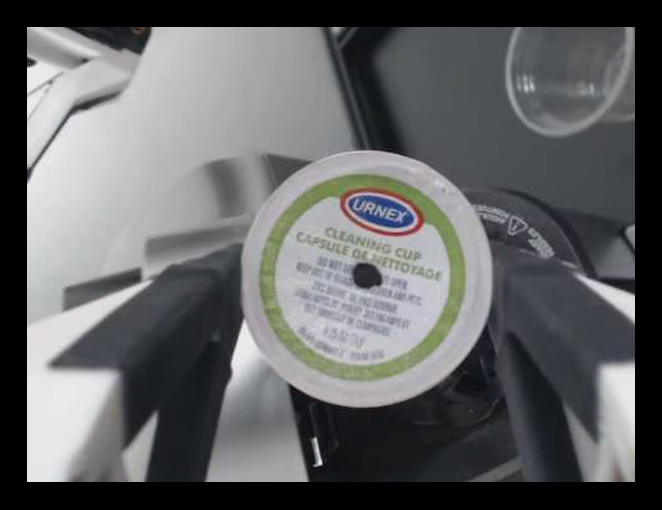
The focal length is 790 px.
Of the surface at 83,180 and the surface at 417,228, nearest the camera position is the surface at 417,228.
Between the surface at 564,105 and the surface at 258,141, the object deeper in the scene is the surface at 258,141.
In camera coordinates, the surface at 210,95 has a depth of 0.703 m.
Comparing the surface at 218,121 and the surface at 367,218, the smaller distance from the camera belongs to the surface at 367,218.
